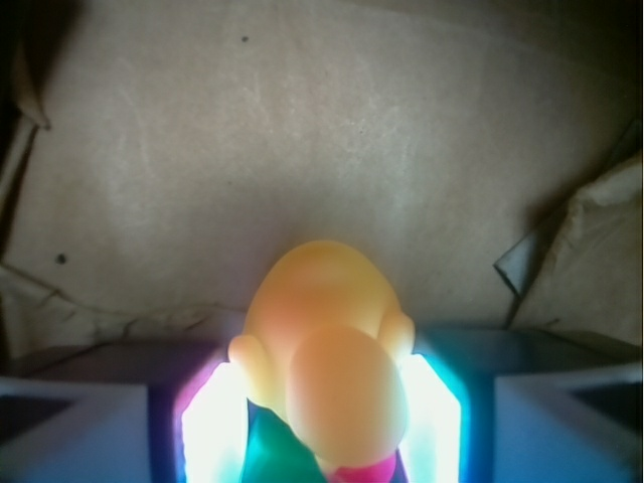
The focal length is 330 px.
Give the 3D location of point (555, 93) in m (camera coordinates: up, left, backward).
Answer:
(0.031, -0.050, -0.061)

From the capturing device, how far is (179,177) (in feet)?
0.199

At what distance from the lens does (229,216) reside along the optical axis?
0.203 ft

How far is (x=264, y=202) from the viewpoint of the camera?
62 mm

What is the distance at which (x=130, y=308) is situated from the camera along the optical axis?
6.3 cm

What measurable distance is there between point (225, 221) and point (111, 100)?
0.101ft

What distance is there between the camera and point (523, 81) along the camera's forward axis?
0.061 meters

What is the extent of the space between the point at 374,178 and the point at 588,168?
4.5 centimetres

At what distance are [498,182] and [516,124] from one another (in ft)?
0.039

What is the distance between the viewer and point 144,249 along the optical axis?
6.2cm

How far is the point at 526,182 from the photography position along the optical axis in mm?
63

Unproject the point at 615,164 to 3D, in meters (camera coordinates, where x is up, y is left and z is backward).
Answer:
(0.017, -0.065, -0.063)

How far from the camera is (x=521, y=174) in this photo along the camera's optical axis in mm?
63

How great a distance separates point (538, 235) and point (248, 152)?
60 mm

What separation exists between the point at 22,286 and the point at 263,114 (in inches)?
2.27

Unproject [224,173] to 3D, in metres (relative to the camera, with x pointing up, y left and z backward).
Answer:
(0.013, 0.015, -0.061)

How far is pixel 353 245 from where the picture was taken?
0.064 m

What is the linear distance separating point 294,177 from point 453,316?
0.138 ft
